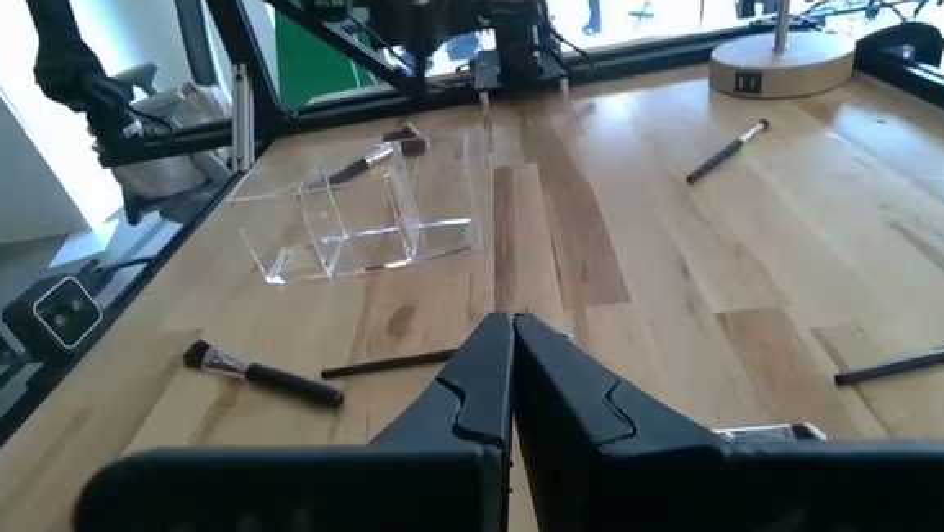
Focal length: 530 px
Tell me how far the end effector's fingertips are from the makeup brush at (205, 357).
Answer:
320 millimeters
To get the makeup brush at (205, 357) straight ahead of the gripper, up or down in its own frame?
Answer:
down
